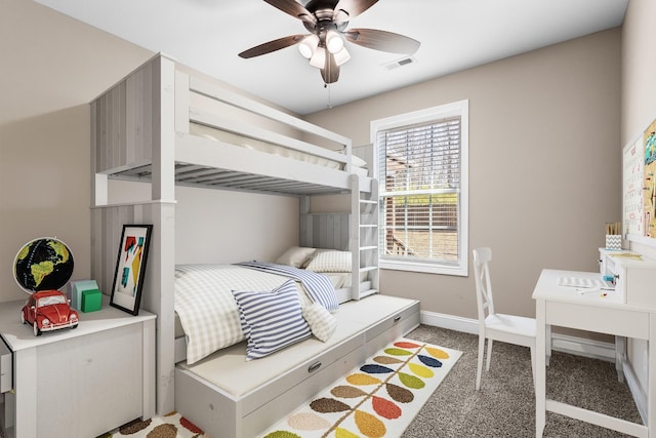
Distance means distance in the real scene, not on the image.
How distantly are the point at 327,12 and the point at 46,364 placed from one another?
2287 millimetres

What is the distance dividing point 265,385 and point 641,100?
2587mm

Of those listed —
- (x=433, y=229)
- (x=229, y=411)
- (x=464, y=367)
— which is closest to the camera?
(x=229, y=411)

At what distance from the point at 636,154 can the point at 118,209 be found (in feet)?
10.4

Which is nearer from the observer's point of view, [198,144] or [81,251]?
[198,144]

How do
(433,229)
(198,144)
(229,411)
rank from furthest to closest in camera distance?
1. (433,229)
2. (198,144)
3. (229,411)

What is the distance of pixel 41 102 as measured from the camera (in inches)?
87.0

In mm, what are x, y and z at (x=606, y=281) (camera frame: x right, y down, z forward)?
(1596, 358, 1854)

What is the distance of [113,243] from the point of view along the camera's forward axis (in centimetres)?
214

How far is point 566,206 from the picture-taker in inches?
103

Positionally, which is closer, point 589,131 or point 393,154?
point 589,131

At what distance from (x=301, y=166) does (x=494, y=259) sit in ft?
6.35

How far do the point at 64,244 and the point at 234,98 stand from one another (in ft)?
4.98

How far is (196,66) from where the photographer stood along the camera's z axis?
3.03 m

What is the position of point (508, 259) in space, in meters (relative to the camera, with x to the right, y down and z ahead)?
(1.62, 0.36, 2.89)

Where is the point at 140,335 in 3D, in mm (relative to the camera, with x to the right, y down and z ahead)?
(-973, 608, 1682)

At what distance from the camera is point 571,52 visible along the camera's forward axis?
2.60m

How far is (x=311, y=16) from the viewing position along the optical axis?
1.93m

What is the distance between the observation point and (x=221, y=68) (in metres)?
3.09

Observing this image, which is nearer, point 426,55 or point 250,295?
point 250,295

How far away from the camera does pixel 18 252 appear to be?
6.63 ft

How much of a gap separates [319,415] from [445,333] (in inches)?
70.4

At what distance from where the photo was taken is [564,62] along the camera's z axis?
263cm
